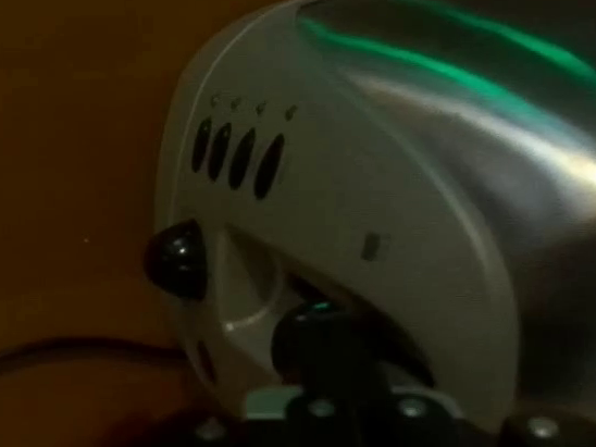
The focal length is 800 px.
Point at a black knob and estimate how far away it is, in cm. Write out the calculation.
Pixel: (177, 260)
Edge pixels: (175, 225), (175, 295)
Size in the image = 295 − 225 = 70 px
Real size ≈ 2.2 cm
Distance from the camera = focal length × real size / size in the image = 800 × 2.2 / 70 = 25.1 cm
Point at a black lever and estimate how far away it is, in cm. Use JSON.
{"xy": [296, 339], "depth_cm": 15.8}
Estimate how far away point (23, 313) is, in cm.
31.2
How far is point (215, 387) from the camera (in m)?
0.266
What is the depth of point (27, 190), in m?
0.297
